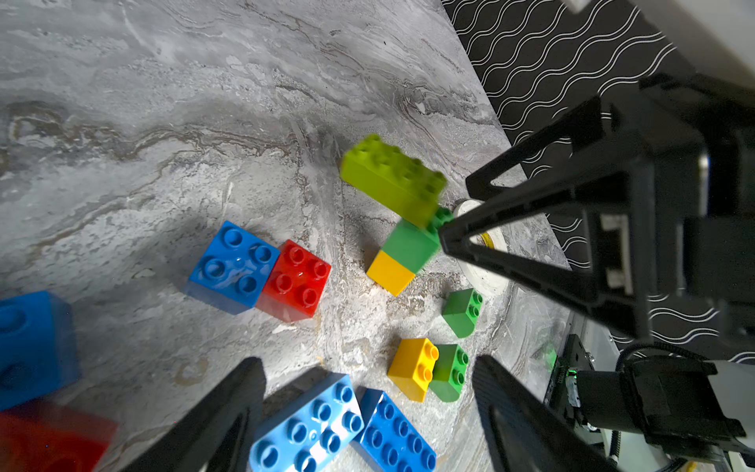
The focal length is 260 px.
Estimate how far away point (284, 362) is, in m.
0.167
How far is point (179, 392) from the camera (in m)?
0.132
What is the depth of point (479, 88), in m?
0.570
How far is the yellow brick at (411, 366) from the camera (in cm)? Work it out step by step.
Physical span: about 3.1 cm
Edge pixels: (393, 359), (432, 374)
Span in the image = sqrt((432 - 393)^2 + (374 - 359)^2) = 42 px
Depth = focal length * physical span / span in the image = 260 * 3.1 / 42 = 19.2 cm
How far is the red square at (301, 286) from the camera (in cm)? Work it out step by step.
Physical span: about 3.0 cm
Edge pixels: (270, 274), (321, 294)
Span in the image = sqrt((321 - 270)^2 + (294 - 274)^2) = 55 px
Depth = focal length * physical span / span in the image = 260 * 3.0 / 55 = 14.2 cm
